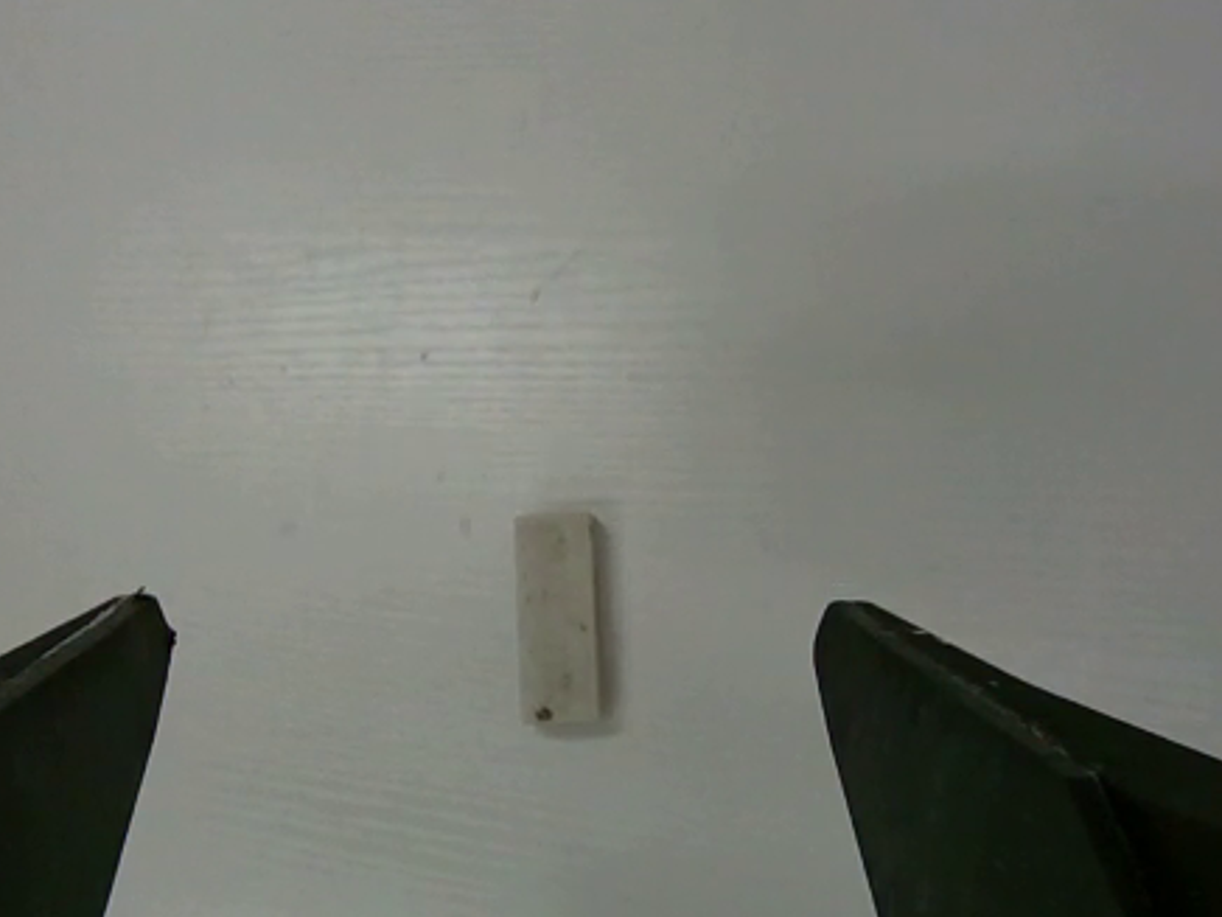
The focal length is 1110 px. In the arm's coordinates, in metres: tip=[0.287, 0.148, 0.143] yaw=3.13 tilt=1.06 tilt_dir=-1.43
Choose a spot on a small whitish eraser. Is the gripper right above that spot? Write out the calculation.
Small whitish eraser: pixel (559, 559)
Going straight down, the gripper lands at: (637, 649)
Error right in the image ~ -0.019 m
Error up in the image ~ 0.024 m
Image right, in the arm's axes = (cos(yaw), sin(yaw)) = (cos(3.13), sin(3.13)) = (-1.000, 0.012)
Image up, in the arm's axes = (-sin(yaw), cos(yaw)) = (-0.012, -1.000)
Move = error right * image right + error up * image up = -0.019 * (-1.000, 0.012) + 0.024 * (-0.012, -1.000) = (0.019, -0.024) m
New position = tip + move = (0.287, 0.148) + (0.019, -0.024) = (0.306, 0.124) m
Length of the move = sqrt(0.019**2 + (-0.024)**2) = 0.031 m
Lined up (within 0.02 m)? 0.031 >= 0.02, so no
